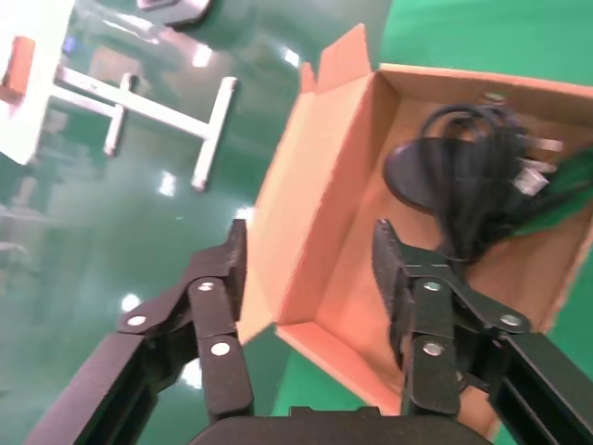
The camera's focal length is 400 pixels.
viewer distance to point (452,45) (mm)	346
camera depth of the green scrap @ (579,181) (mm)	257
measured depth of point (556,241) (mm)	267
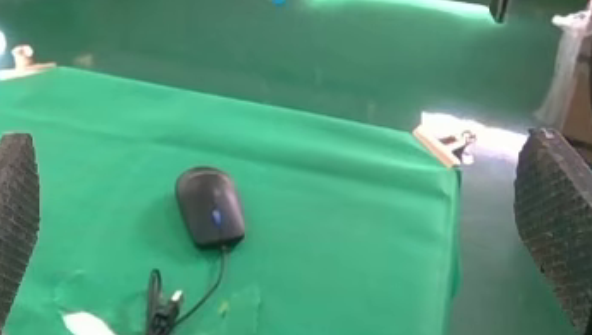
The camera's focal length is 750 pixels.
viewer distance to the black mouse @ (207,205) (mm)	731
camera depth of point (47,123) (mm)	860
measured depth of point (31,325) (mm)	626
